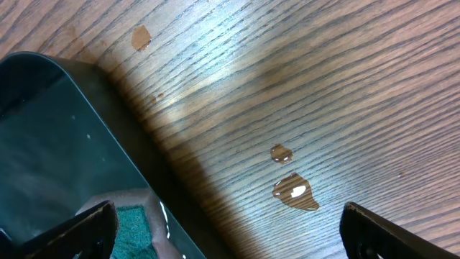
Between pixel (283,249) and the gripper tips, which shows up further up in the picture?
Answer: The gripper tips.
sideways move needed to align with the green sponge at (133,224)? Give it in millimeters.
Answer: Left: 66 mm.
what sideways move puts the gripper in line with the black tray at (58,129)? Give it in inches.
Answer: Left: 5.0 in.
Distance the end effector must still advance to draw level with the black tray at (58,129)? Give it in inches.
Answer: 3.3 in.
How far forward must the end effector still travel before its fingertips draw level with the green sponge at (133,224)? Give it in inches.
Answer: 1.8 in.
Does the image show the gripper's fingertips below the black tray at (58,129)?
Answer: Yes.
